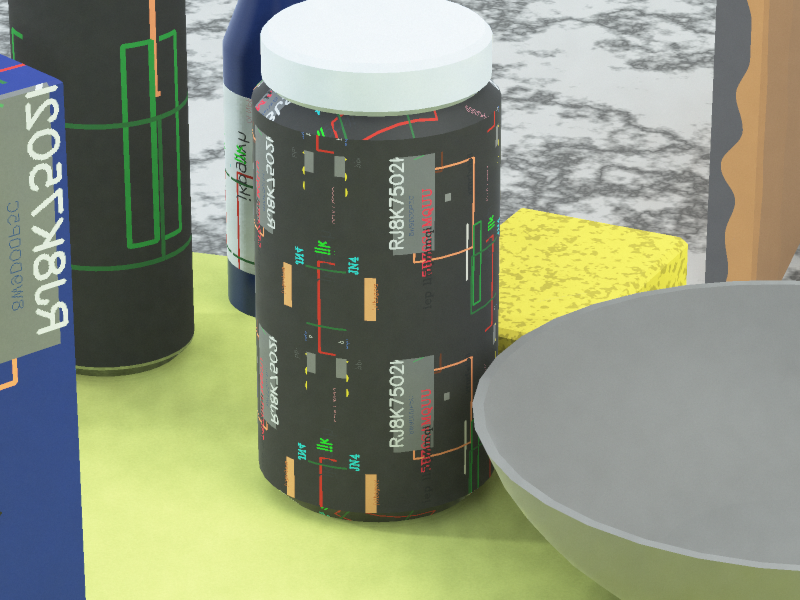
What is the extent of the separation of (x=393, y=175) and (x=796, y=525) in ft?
0.501

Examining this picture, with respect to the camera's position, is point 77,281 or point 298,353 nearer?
point 298,353

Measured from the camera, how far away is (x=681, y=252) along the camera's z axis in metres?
1.011

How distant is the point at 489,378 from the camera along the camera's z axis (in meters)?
0.892

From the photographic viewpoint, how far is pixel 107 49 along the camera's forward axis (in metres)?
0.963

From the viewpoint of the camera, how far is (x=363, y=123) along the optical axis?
2.856 ft

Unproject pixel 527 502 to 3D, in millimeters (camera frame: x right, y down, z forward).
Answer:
(33, 52, 836)

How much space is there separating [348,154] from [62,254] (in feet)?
0.511

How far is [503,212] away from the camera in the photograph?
10.132 feet

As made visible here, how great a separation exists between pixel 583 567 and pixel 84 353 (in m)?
0.224

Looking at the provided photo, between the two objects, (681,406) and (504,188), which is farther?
(504,188)

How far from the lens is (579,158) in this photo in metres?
3.217

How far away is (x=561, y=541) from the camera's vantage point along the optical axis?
83.4 centimetres

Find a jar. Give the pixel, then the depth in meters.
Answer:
(375, 253), 0.882 meters

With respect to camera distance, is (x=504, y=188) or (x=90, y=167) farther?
(x=504, y=188)

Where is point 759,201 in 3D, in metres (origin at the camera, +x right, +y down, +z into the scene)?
(0.304, -0.083, 2.766)

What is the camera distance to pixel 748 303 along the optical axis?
3.118ft

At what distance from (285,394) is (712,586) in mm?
159
